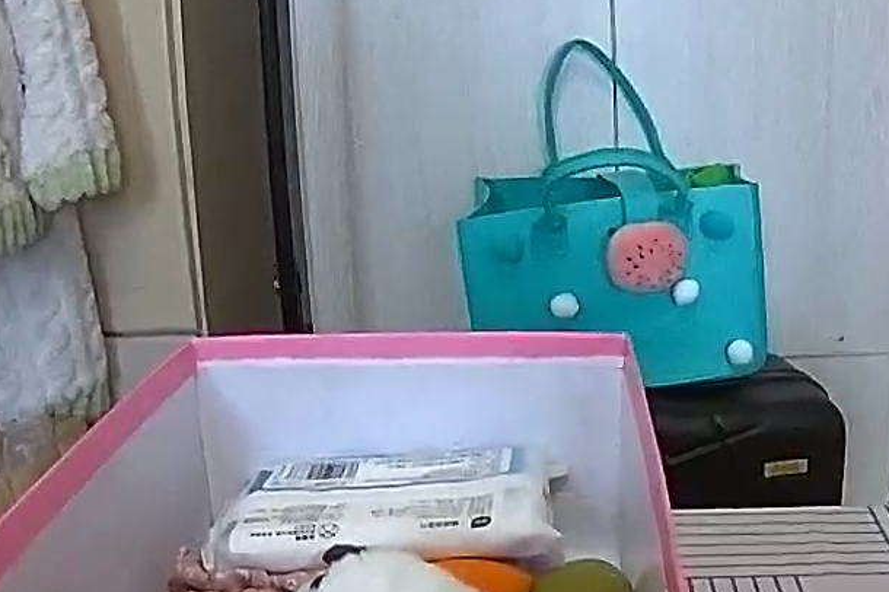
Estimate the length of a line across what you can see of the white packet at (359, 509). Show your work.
Real size ≈ 13.1 cm
Edges: (222, 512), (550, 505)
Size in the image = √((550 - 222)² + (512 - 505)²) = 328 px
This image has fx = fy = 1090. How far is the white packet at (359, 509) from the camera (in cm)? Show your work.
Distance = focal length × real size / size in the image = 1090 × 13.1 / 328 = 43.5 cm
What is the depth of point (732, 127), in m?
1.127
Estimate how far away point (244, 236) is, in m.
1.357
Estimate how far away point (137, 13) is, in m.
1.140
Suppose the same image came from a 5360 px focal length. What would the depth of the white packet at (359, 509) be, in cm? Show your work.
Distance = focal length × real size / size in the image = 5360 × 13.1 / 328 = 214.1 cm
